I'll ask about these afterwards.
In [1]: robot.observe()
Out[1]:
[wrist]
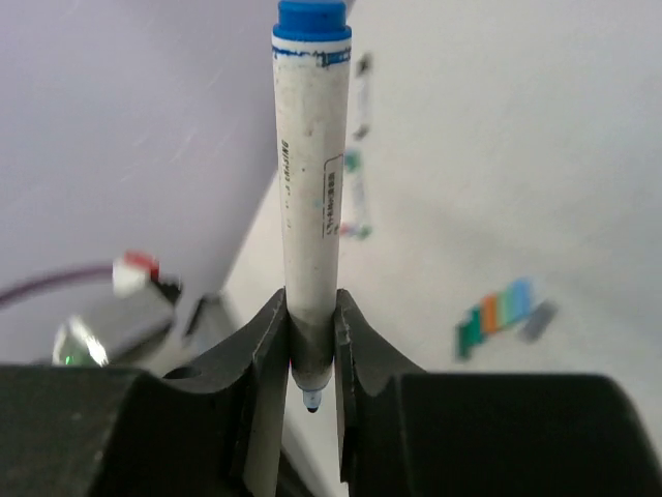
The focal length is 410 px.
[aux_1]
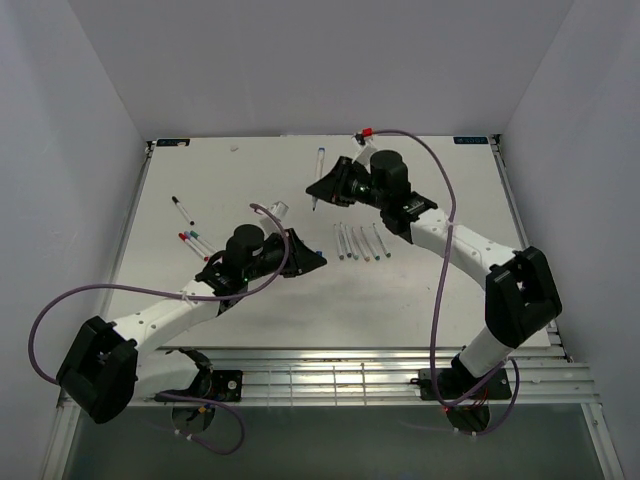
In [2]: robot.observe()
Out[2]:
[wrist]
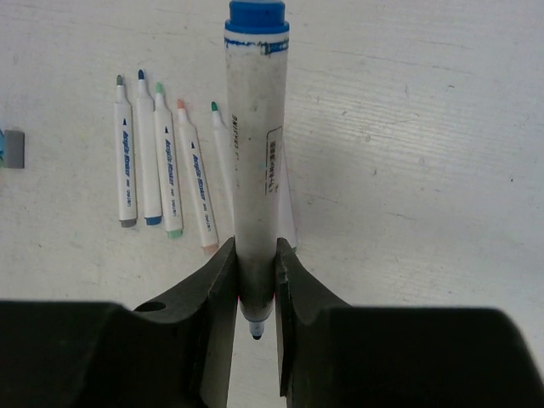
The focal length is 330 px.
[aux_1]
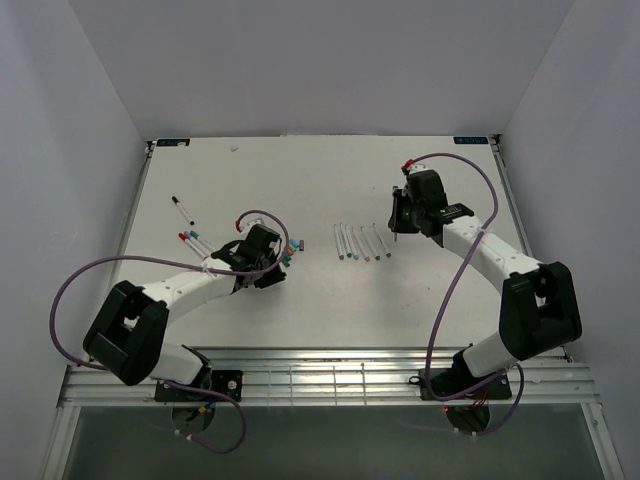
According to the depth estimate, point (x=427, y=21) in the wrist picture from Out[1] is 477 mm from the camera.
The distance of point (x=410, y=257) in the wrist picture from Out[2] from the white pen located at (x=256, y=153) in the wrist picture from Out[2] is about 171 mm.
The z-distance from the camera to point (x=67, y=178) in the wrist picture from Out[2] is 269 mm.
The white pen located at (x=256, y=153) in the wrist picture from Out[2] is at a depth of 92 mm.
